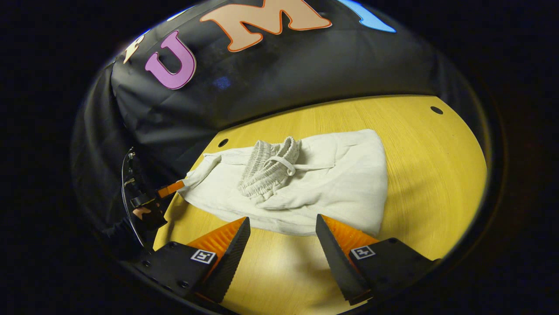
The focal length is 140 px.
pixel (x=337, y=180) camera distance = 20 centimeters
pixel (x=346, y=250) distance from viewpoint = 7 centimeters
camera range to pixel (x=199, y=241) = 9 centimeters
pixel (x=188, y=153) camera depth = 69 centimeters
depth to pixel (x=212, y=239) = 9 centimeters
